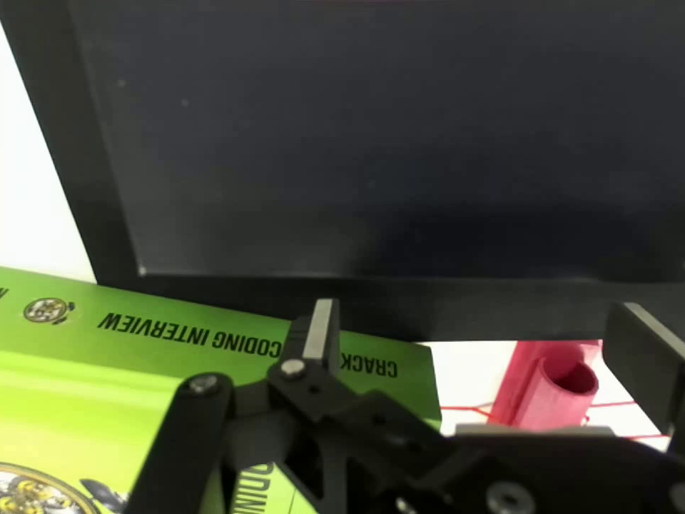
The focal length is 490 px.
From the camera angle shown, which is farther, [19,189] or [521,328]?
[521,328]

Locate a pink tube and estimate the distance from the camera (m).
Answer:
[544,407], 0.216 m

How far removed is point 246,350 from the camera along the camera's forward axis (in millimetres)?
196

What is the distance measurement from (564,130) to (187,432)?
151 mm

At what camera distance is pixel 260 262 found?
0.661ft

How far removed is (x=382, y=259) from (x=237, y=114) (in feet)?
0.255

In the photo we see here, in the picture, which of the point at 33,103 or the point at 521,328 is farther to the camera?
the point at 521,328

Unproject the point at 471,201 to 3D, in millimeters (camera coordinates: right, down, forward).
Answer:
(49, -21, 183)

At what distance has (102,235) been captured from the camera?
0.199 meters

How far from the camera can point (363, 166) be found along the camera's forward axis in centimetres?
17.8

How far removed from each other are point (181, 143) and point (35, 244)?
0.079m

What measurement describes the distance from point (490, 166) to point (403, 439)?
0.119 m

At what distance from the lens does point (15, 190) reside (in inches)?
7.55

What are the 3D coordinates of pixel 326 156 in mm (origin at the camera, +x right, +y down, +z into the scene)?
(-6, -36, 176)

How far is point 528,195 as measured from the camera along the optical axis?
0.181 m

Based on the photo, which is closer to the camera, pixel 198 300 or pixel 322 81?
pixel 322 81

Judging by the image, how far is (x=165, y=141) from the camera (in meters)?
0.176

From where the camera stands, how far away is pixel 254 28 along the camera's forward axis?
0.509 ft
